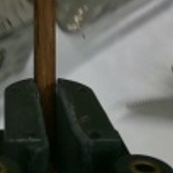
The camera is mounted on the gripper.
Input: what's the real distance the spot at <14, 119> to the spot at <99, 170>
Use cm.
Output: They're about 2.2 cm apart.
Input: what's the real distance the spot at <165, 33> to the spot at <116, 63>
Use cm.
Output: They're about 5.5 cm apart.
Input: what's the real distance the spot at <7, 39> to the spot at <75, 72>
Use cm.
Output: They're about 9.7 cm apart.
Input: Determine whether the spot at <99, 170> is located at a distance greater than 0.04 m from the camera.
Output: Yes.
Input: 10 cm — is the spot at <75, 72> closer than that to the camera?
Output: No.
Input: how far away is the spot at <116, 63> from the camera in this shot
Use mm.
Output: Looks like 289 mm.
